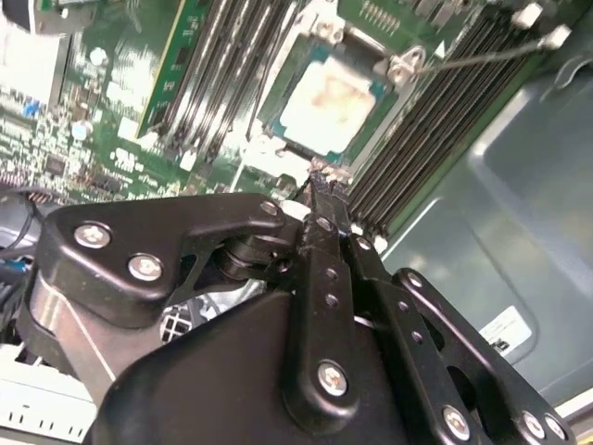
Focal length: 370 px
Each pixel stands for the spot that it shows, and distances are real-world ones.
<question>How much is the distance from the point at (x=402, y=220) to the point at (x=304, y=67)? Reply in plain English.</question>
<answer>I'd say 12.3 centimeters.</answer>
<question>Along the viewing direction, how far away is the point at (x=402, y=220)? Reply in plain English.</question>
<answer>I'd estimate 25.4 centimeters.</answer>
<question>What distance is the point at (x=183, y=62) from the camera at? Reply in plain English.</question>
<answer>Roughly 18.6 centimeters from the viewpoint.</answer>
